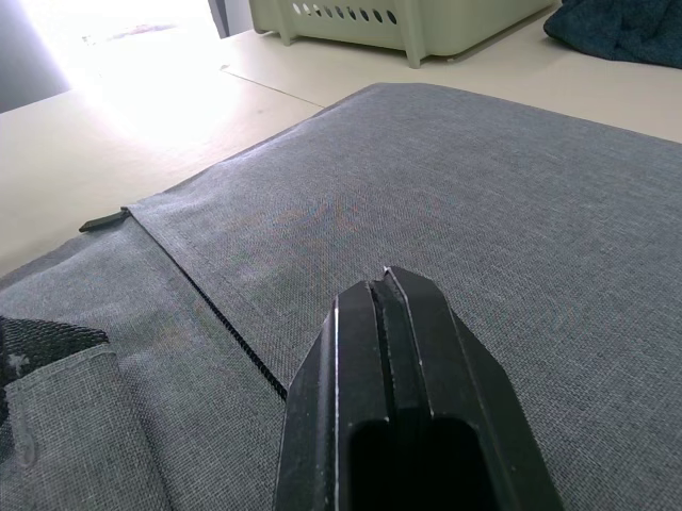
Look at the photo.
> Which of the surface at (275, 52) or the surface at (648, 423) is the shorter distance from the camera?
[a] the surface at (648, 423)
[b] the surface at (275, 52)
[a]
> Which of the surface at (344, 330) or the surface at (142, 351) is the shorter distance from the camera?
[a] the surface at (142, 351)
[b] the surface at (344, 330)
[b]
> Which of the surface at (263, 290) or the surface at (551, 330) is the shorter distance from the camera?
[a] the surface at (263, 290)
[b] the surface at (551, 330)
[b]
